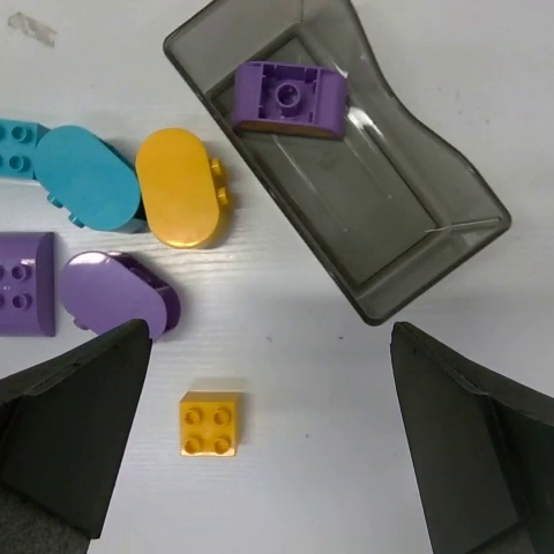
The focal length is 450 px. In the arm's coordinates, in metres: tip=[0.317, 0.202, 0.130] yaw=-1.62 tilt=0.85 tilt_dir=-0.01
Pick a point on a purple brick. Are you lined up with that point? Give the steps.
Purple brick: at (17, 283)
Going straight down, the gripper lands at: (288, 301)
Gap right in the picture ≈ -0.150 m
Gap up in the picture ≈ 0.012 m
Picture right, in the arm's axes = (cos(yaw), sin(yaw)) = (cos(-1.62), sin(-1.62)) = (-0.049, -0.999)
Picture up, in the arm's axes = (-sin(yaw), cos(yaw)) = (0.999, -0.049)
Move = gap right × picture right + gap up × picture up = -0.150 × (-0.049, -0.999) + 0.012 × (0.999, -0.049) = (0.019, 0.149) m
Target = tip + move = (0.317, 0.202) + (0.019, 0.149) = (0.336, 0.351) m
Length of the move = √(0.019² + 0.149²) = 0.150 m
Lined up (within 0.02 m)? 0.150 ≥ 0.02, so no
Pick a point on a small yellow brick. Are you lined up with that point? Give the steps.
Small yellow brick: at (212, 424)
Going straight down, the gripper lands at: (288, 301)
Gap right in the picture ≈ -0.041 m
Gap up in the picture ≈ -0.067 m
Picture right, in the arm's axes = (cos(yaw), sin(yaw)) = (cos(-1.62), sin(-1.62)) = (-0.049, -0.999)
Picture up, in the arm's axes = (-sin(yaw), cos(yaw)) = (0.999, -0.049)
Move = gap right × picture right + gap up × picture up = -0.041 × (-0.049, -0.999) + (-0.067) × (0.999, -0.049) = (-0.065, 0.044) m
Target = tip + move = (0.317, 0.202) + (-0.065, 0.044) = (0.252, 0.246) m
Length of the move = √((-0.065)² + 0.044²) = 0.078 m
Lined up (within 0.02 m)? 0.078 ≥ 0.02, so no
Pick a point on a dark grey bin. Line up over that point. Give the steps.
Dark grey bin: at (403, 221)
Going straight down, the gripper lands at: (288, 301)
Gap right in the picture ≈ 0.067 m
Gap up in the picture ≈ 0.047 m
Picture right, in the arm's axes = (cos(yaw), sin(yaw)) = (cos(-1.62), sin(-1.62)) = (-0.049, -0.999)
Picture up, in the arm's axes = (-sin(yaw), cos(yaw)) = (0.999, -0.049)
Move = gap right × picture right + gap up × picture up = 0.067 × (-0.049, -0.999) + 0.047 × (0.999, -0.049) = (0.044, -0.069) m
Target = tip + move = (0.317, 0.202) + (0.044, -0.069) = (0.361, 0.133) m
Length of the move = √(0.044² + (-0.069)²) = 0.082 m
Lined up to begin with (within 0.02 m)? 0.082 ≥ 0.02, so no
